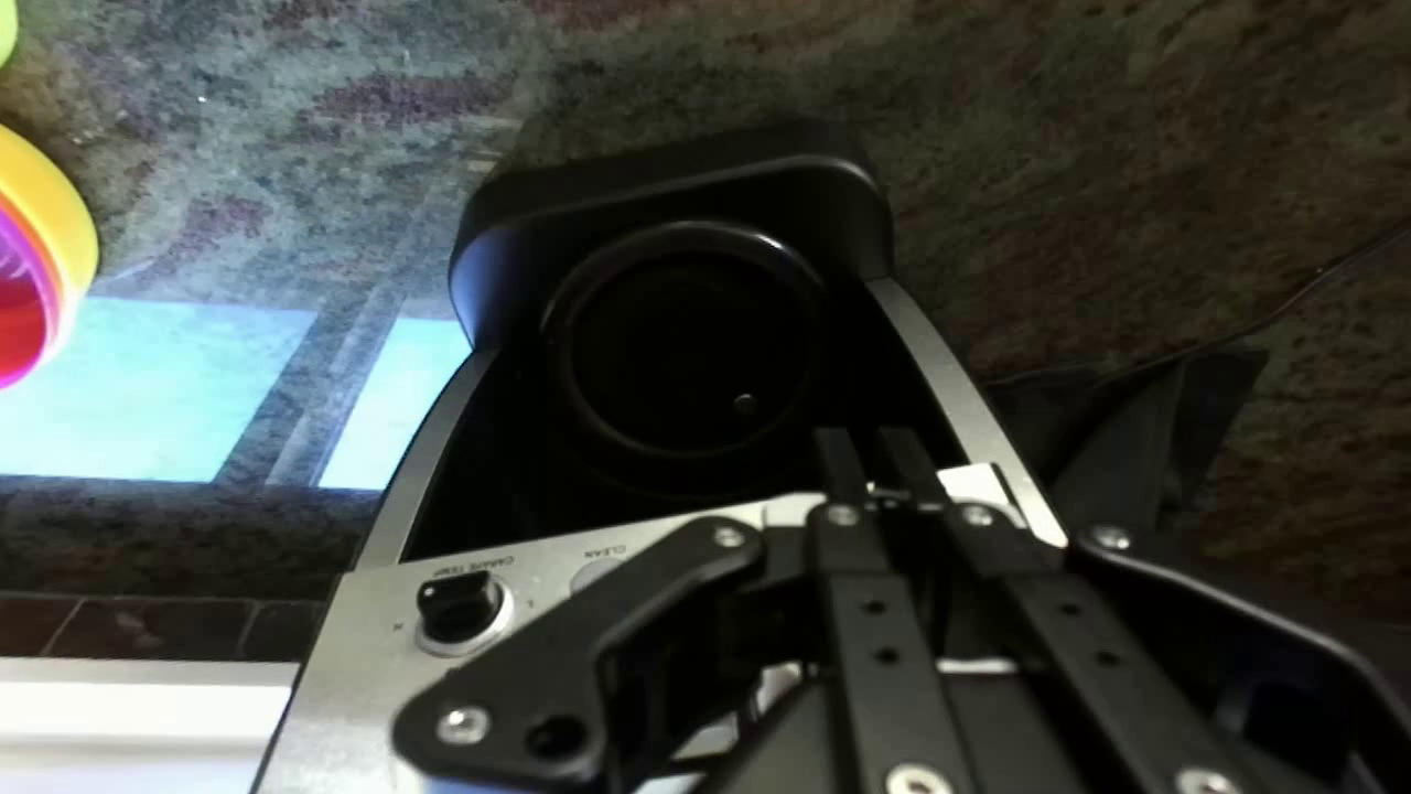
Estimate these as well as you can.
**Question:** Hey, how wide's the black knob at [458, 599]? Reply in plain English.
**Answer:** From the image, the width of the black knob at [458, 599] is estimated at 1.9 centimetres.

